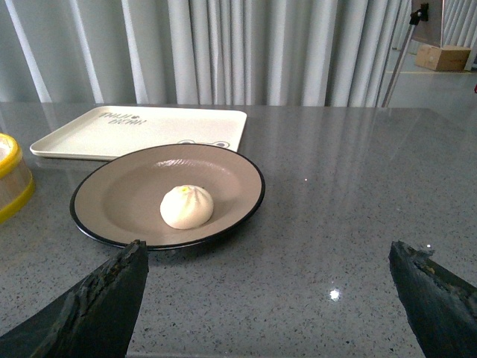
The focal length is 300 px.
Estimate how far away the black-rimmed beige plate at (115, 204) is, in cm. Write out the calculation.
True size ≈ 21.1 cm
Opposite edges: (70, 207), (264, 186)
Size in pixels = √((264 − 70)² + (207 − 186)²) = 195 px
Distance = focal length × true size / size in pixels = 300 × 21.1 / 195 = 32.5 cm
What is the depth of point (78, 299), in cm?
6.9
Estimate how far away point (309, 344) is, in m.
0.23
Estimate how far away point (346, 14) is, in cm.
68.4
